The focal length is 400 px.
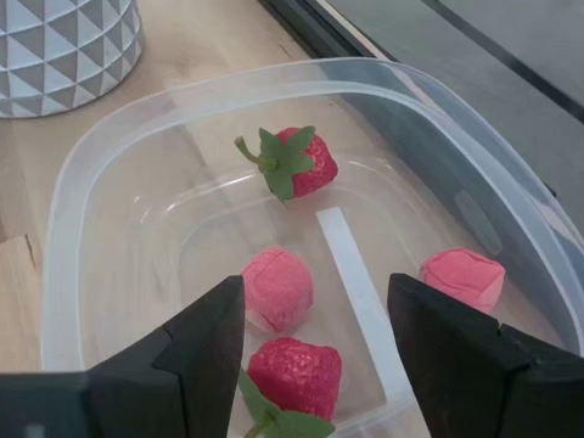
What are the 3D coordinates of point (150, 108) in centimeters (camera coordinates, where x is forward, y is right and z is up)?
(15.8, -5.7, 4.4)

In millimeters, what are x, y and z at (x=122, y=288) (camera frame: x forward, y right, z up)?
(170, -74, -30)

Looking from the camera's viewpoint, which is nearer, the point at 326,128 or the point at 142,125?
the point at 142,125

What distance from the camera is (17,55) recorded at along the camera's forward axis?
187 mm

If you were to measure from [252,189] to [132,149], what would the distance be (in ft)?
0.206

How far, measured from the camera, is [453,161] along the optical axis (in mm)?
175

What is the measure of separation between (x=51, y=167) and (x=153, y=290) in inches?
3.80

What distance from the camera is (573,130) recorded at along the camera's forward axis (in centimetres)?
144.3

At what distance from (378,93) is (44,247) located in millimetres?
169

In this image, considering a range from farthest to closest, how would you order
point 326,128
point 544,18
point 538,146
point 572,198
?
point 544,18, point 538,146, point 572,198, point 326,128

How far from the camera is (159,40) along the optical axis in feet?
0.876

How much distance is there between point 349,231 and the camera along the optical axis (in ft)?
0.600

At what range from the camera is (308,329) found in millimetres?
158

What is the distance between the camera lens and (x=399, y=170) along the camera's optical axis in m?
0.203

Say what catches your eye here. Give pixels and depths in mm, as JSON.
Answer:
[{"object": "leafy strawberry", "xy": [297, 163], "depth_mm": 167}]

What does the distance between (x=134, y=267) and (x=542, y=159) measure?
1510 millimetres

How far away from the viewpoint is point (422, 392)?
0.282ft
